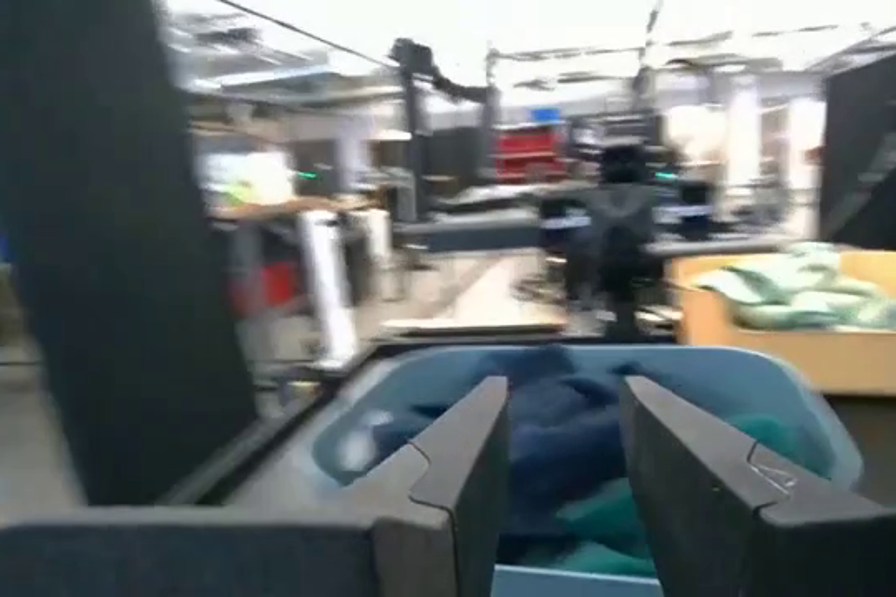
vertical offset of the grey-blue basket at (797, 407) from the tool axis in the tool frame?
Down: 10.6 centimeters

Tell me how much farther the gripper must advance to line up with the grey-blue basket at (797, 407).
Around 17.4 centimeters

lateral delta fingertips to the grey-blue basket at (797, 407)
Right: 15.1 centimeters

